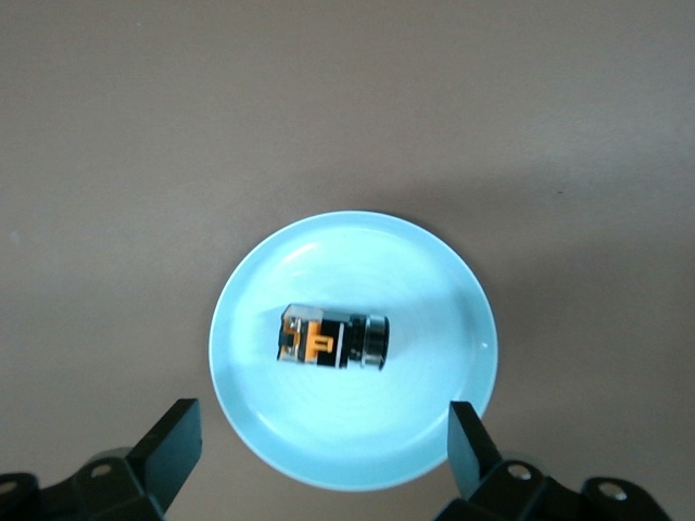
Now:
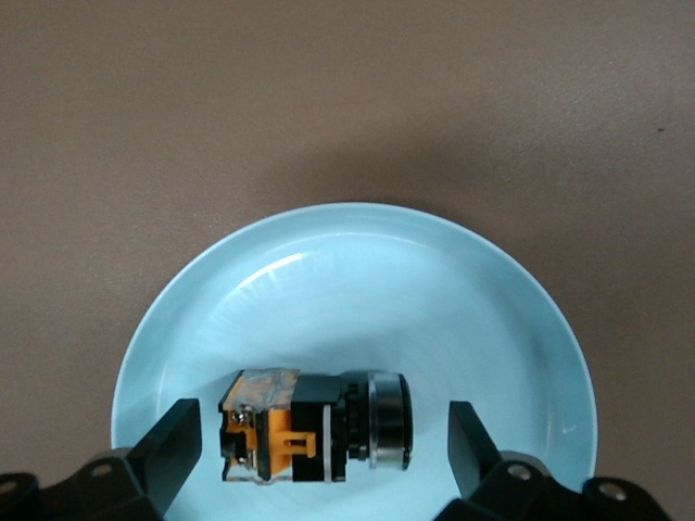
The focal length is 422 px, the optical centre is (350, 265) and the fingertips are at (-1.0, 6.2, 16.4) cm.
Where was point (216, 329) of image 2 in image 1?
[278, 277]
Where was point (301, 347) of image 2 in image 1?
[327, 295]
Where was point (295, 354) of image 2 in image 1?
[323, 298]
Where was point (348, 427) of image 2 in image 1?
[352, 338]
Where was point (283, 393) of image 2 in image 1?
[317, 314]
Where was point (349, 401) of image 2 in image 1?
[354, 325]
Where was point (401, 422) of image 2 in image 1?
[381, 343]
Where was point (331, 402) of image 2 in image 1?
[344, 322]
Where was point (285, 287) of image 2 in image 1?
[322, 257]
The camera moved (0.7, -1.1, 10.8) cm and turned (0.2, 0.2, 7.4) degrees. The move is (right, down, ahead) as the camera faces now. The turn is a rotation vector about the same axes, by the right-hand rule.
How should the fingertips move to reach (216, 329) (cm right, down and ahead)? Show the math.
In image 1: (278, 277)
Lens distortion: small
With the camera's turn undone = (278, 277) rotated by (-0.2, -0.2, -7.4) degrees = (279, 288)
Disparity in x = 279 - 216 = 63 px
Pixels from centre = 279 - 350 = -71 px
Depth = (focal length * move right - pixels from centre * move ahead) / disparity = (422 * 0.7 - (-71) * 10.8) / 63 = (295.4 - (-766.8)) / 63 = 1062.2 / 63 = 16.9 cm
Right of the camera = (x - centre x) * depth / focal length = (216 - 350) * 16.9 / 422 = -5.4 cm
Down from the camera = (y - centre y) * depth / focal length = (329 - 265) * 16.9 / 422 = 2.6 cm
From the fingertips = (right, down, depth) - fingertips = (-5.4, 2.6, 16.9) - (-1.0, 6.2, 16.4) = (-4.4, -3.6, 0.5) cm
Between the fingers? no
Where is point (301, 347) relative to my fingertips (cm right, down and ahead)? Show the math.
In image 1: (327, 295)
Lens distortion: small
With the camera's turn undone = (327, 295) rotated by (-0.2, -0.2, -7.4) degrees = (330, 299)
Disparity in y = 299 - 347 = -48 px
Pixels from centre = 299 - 265 = 34 px
Depth = (focal length * move down - pixels from centre * move ahead) / disparity = (422 * (-1.1) - 34 * 10.8) / (-48) = (-464.2 - 367.2) / (-48) = -831.4 / (-48) = 17.3 cm
Right of the camera = (x - centre x) * depth / focal length = (301 - 350) * 17.3 / 422 = -2.0 cm
Down from the camera = (y - centre y) * depth / focal length = (347 - 265) * 17.3 / 422 = 3.4 cm
From the fingertips = (right, down, depth) - fingertips = (-2.0, 3.4, 17.3) - (-1.0, 6.2, 16.4) = (-1.0, -2.8, 0.9) cm
Between the fingers? no
